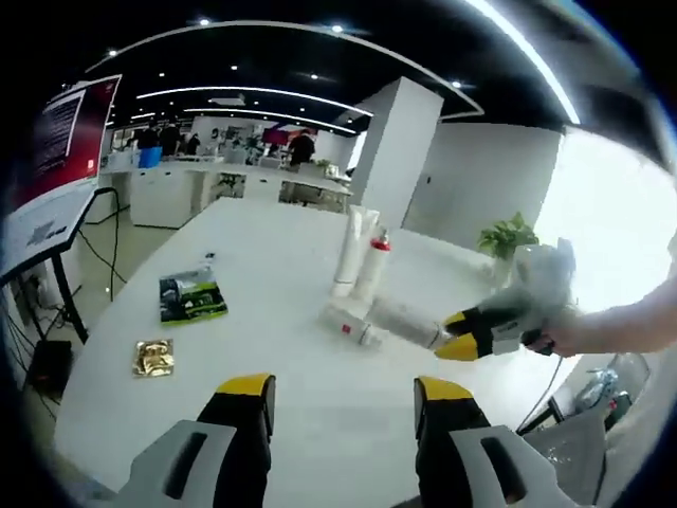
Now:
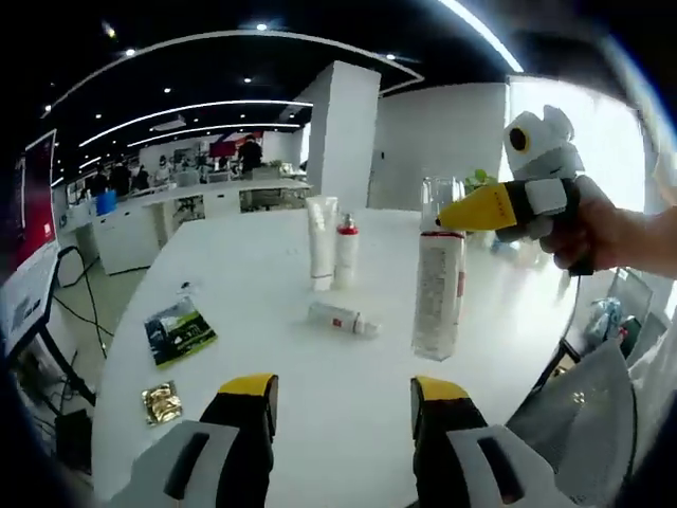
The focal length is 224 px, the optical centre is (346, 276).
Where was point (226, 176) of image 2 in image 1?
[275, 163]
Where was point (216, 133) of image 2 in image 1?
[272, 120]
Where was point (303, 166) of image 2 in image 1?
[348, 172]
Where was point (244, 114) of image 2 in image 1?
[304, 109]
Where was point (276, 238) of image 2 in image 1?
[308, 235]
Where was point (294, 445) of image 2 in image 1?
[272, 432]
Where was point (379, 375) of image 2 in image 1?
[373, 389]
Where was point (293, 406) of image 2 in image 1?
[282, 396]
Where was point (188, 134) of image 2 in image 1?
[245, 115]
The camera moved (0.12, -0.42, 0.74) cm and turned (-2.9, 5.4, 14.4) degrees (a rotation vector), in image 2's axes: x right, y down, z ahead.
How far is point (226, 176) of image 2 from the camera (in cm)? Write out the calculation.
Match in image 1: (275, 163)
Lens distortion: too large to triangulate
Depth by eye ≈ 301.6 cm
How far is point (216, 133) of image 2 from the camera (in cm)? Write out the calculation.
Match in image 1: (272, 120)
Lens distortion: too large to triangulate
Depth by eye ≈ 403.0 cm
